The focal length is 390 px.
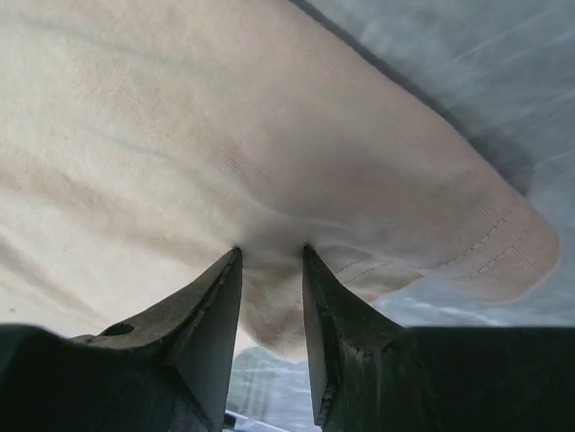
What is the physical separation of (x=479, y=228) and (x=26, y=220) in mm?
183

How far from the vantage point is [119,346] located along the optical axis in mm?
61

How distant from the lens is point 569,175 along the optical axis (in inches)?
4.04

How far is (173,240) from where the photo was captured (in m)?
0.164

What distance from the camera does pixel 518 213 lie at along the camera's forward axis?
0.365 feet

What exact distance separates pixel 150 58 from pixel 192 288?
6.0 cm

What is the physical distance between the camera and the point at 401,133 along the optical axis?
0.099m

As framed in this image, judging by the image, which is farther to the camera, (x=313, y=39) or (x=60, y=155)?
(x=60, y=155)

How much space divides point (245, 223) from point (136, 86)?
60 millimetres

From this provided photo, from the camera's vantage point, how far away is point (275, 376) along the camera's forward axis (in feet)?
0.943

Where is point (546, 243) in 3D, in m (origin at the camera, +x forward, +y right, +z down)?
(0.118, 0.079, 0.008)

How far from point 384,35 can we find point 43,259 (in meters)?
0.196

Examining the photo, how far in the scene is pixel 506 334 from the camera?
0.034 meters

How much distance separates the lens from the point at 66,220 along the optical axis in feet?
0.547

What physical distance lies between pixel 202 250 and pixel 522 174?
11.9 cm

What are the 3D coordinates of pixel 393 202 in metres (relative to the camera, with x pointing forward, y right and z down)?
(0.116, 0.032, -0.004)

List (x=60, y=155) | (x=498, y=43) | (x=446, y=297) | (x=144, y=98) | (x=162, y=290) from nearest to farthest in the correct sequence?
(x=498, y=43)
(x=144, y=98)
(x=60, y=155)
(x=446, y=297)
(x=162, y=290)

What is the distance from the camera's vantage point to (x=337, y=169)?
11.2 centimetres

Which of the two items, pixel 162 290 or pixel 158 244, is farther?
pixel 162 290

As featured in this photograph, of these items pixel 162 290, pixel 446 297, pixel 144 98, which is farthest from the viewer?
pixel 162 290

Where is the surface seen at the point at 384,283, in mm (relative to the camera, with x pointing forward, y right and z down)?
(157, 39, 27)

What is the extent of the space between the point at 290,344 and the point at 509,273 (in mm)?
115

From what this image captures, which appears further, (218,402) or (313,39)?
(218,402)
